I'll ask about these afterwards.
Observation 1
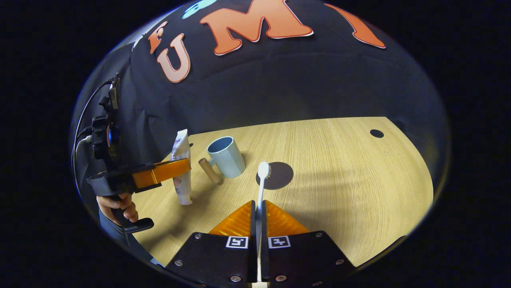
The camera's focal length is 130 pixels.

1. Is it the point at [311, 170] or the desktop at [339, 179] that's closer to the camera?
the desktop at [339, 179]
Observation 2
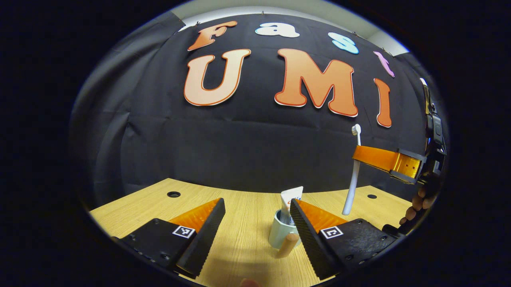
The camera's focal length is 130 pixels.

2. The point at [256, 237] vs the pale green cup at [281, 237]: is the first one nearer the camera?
no
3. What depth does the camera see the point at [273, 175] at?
514 millimetres
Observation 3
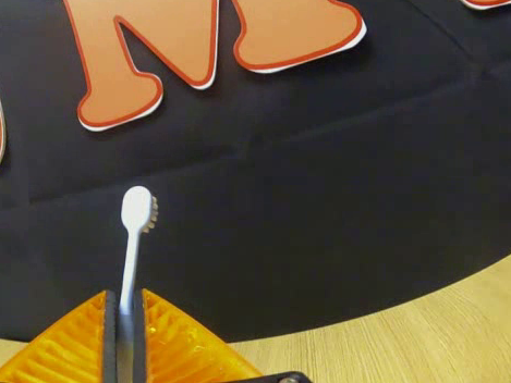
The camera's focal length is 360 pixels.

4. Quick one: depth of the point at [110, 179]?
409 millimetres
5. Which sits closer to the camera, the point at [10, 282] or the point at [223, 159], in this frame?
the point at [223, 159]
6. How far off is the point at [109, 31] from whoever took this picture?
349 millimetres
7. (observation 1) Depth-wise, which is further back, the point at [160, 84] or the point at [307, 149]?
the point at [160, 84]
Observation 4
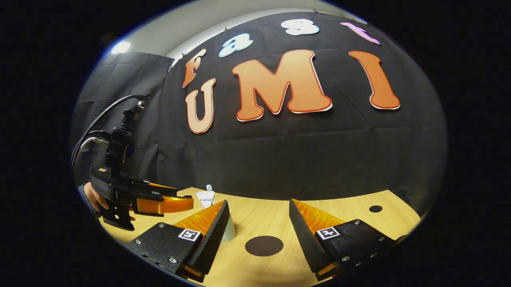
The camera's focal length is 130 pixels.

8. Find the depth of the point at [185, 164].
685 millimetres
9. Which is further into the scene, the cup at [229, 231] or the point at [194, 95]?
the point at [194, 95]
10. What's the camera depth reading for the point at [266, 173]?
496 millimetres
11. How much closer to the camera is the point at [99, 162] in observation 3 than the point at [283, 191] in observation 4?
72 millimetres
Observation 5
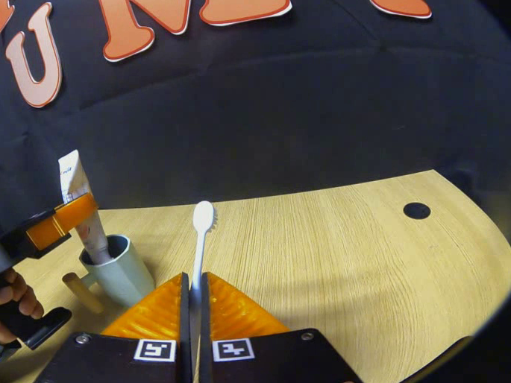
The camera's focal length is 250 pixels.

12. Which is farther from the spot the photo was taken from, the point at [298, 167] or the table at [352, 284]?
the point at [298, 167]
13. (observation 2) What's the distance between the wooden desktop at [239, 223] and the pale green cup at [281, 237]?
159 millimetres
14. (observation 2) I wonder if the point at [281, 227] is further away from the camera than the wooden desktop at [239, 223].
no
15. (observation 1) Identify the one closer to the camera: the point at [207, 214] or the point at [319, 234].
the point at [319, 234]
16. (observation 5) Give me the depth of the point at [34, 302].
135 millimetres
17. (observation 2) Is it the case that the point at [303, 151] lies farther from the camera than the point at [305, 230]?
yes
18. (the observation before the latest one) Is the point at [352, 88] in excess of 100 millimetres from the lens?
yes
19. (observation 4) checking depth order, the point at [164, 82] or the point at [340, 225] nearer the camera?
the point at [340, 225]
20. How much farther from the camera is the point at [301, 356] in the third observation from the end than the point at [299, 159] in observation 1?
84 millimetres
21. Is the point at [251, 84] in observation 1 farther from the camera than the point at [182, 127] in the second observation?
no
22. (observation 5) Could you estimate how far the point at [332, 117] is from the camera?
384 millimetres
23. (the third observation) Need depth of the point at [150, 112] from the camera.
378 millimetres
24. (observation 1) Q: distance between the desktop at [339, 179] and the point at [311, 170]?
73 millimetres
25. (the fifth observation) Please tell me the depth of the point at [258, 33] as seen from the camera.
299 millimetres
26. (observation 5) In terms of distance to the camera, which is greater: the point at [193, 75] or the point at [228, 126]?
the point at [228, 126]
